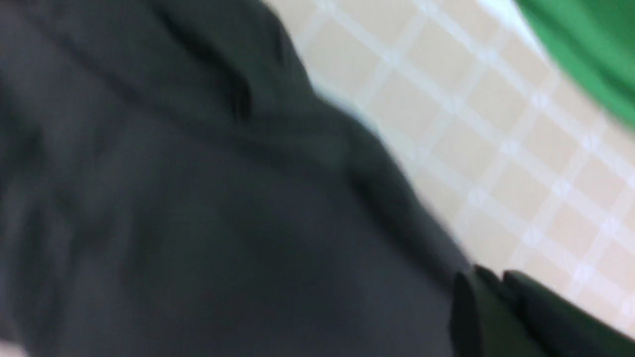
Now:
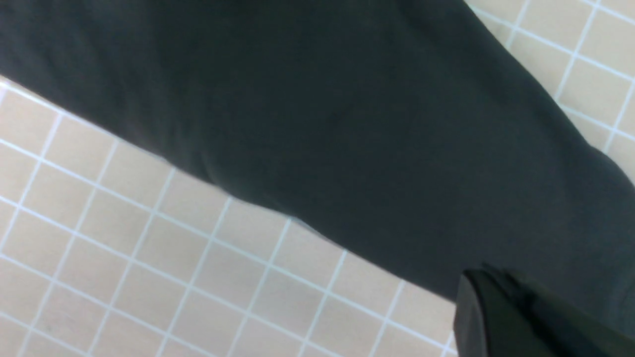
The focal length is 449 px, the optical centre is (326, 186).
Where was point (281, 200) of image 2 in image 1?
out of view
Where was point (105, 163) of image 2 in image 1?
out of view
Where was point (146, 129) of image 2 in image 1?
out of view
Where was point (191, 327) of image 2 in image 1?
out of view
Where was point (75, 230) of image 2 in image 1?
out of view
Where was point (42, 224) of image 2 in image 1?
out of view
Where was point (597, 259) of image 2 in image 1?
out of view
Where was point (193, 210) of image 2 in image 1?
out of view
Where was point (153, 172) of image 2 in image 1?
out of view
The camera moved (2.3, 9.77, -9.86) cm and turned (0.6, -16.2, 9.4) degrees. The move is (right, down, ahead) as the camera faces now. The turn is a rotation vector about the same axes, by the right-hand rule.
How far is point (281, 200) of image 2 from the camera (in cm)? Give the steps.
Same point in image 1: out of view, so can't triangulate
Estimated depth ≈ 33.5 cm
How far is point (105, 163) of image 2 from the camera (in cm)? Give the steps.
Same point in image 1: out of view, so can't triangulate
Estimated depth ≈ 34.0 cm
